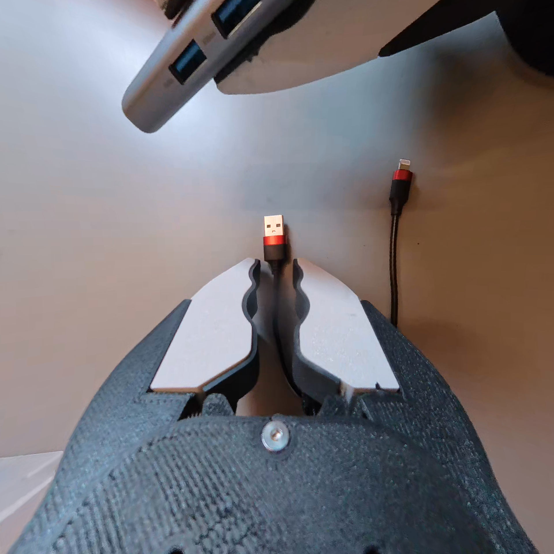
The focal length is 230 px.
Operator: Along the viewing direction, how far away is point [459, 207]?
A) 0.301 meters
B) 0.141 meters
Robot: B
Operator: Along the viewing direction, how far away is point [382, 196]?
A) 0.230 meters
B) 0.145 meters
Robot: B
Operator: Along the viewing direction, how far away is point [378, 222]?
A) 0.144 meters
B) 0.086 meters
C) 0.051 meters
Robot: A
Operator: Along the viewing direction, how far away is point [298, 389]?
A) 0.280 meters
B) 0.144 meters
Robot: B
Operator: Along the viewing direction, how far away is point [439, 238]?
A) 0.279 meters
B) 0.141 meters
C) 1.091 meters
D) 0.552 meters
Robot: B
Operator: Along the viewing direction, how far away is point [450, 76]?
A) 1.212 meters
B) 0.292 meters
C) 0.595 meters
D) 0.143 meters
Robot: D
